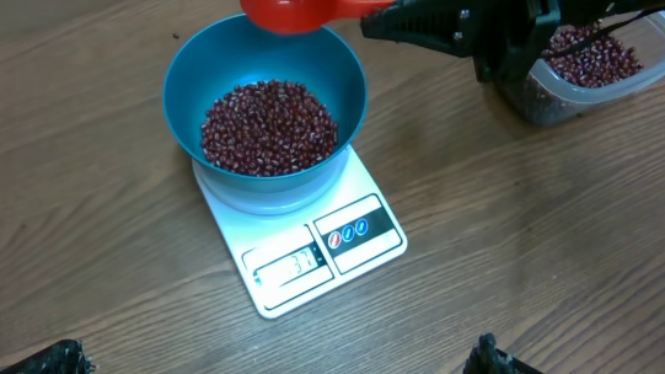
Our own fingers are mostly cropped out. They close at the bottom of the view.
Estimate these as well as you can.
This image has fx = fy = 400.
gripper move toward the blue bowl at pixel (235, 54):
4.4 centimetres left, 4.9 centimetres up, 33.7 centimetres forward.
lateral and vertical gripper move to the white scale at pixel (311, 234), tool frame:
2.7 centimetres right, 9.9 centimetres down.
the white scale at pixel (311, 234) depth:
36.6 centimetres.
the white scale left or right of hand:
Right.
